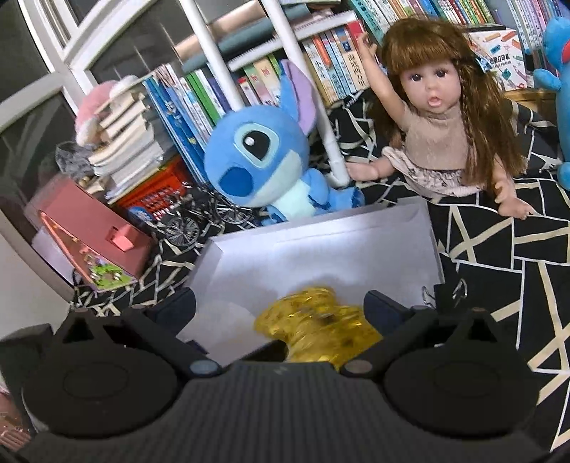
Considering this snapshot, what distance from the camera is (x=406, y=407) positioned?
0.039 meters

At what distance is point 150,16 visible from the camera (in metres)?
0.475

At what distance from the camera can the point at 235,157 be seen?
0.928 ft

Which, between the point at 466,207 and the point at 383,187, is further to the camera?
the point at 383,187

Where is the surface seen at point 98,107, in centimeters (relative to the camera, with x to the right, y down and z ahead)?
(-38.6, -25.1, 41.7)

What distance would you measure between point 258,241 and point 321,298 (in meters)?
0.167

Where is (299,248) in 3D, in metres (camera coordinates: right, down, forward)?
(0.022, 0.026, 0.331)

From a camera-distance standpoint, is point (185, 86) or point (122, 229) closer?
point (185, 86)

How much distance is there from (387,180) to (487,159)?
0.155 m

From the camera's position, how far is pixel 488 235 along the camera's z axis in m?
0.222

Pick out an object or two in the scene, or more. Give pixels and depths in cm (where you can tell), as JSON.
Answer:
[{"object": "tray", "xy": [321, 242], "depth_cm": 32.2}, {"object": "black binder clip", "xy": [445, 291], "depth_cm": 17.7}, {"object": "bow", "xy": [317, 327]}]

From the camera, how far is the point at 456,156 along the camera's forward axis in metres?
0.253

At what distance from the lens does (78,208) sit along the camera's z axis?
0.412 metres

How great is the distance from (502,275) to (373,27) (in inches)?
13.50

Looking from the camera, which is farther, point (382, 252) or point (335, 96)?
point (335, 96)

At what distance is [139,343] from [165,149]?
40.9 centimetres

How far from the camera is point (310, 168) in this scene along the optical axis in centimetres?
32.8

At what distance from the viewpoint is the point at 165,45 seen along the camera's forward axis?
55.7 cm
